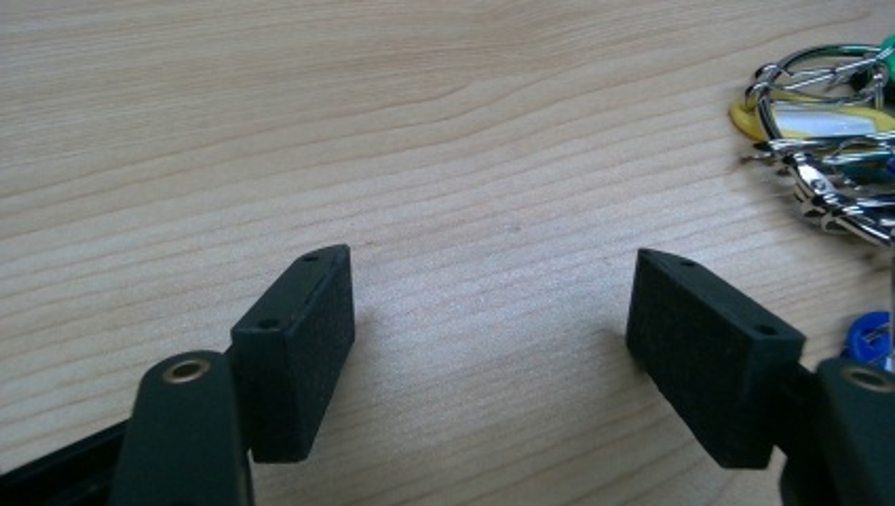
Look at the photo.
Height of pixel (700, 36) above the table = 0.00 m.
